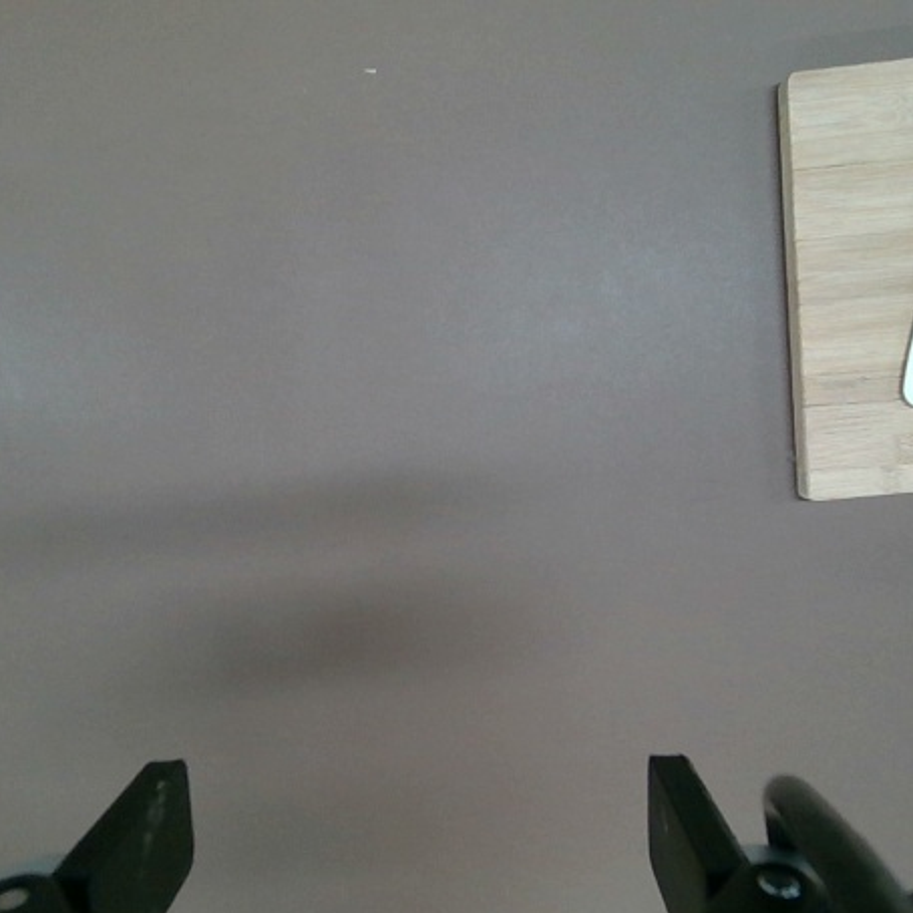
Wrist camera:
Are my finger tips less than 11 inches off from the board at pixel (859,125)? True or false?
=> False.
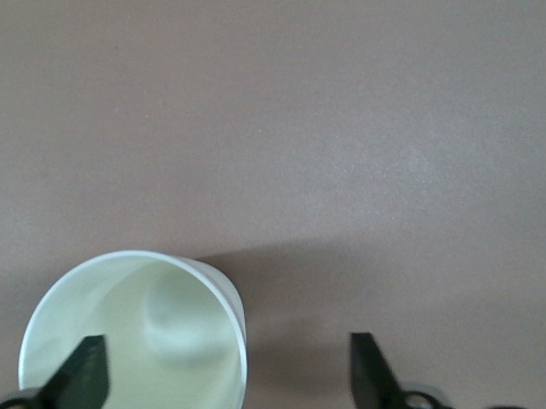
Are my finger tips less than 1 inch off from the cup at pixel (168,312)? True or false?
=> False.
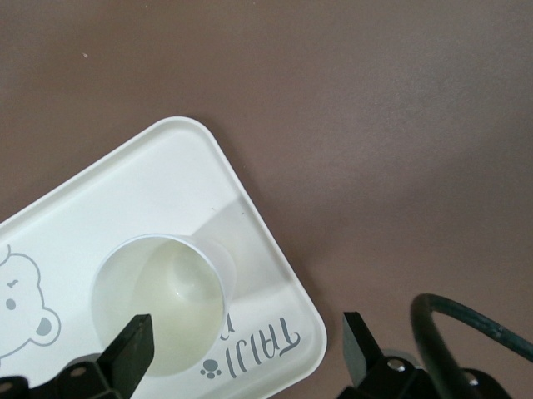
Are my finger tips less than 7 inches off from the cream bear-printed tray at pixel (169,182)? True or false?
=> True.
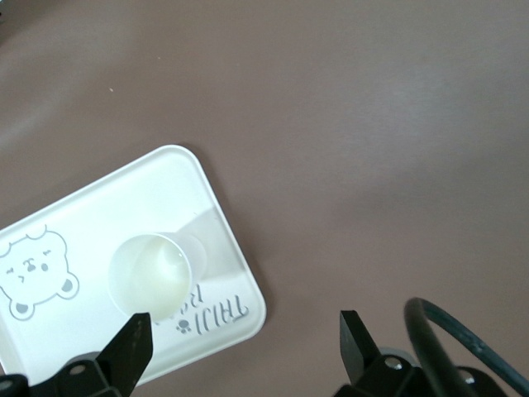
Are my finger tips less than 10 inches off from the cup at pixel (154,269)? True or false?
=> True.
